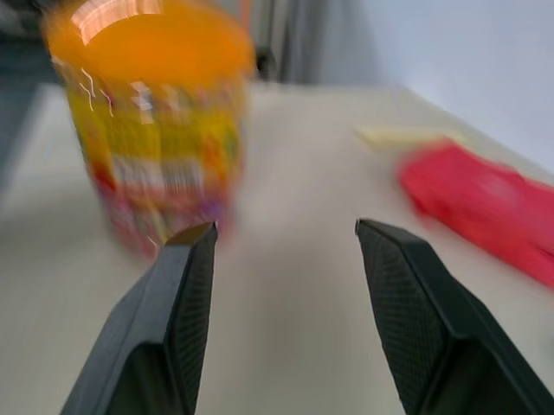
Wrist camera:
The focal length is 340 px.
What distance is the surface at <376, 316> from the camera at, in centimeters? 9.0 centimeters
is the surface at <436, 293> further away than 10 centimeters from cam no
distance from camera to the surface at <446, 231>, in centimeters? 35.7 centimeters
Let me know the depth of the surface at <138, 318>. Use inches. 2.4 inches
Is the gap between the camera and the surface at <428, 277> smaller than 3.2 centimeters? no
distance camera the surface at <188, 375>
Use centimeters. 6.7 centimeters
